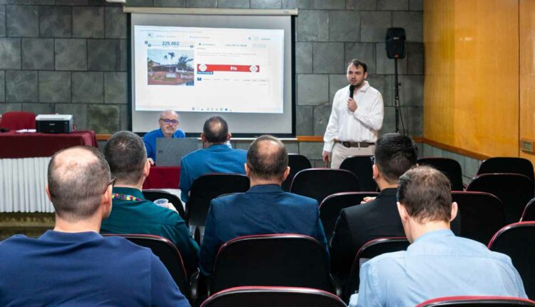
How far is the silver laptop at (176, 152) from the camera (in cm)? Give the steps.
Opposite edges: (156, 148), (200, 148)
Actual size ≈ 36.1 cm
Size in the image = 200 − 156 = 44 px
Focal length ≈ 650 px
Depth = focal length × actual size / size in the image = 650 × 36.1 / 44 = 533.3 cm
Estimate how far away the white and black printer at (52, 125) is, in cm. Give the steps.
Opposite edges: (35, 124), (73, 124)
Actual size ≈ 35.5 cm
Size in the image = 73 − 35 = 38 px
Depth = focal length × actual size / size in the image = 650 × 35.5 / 38 = 607.2 cm
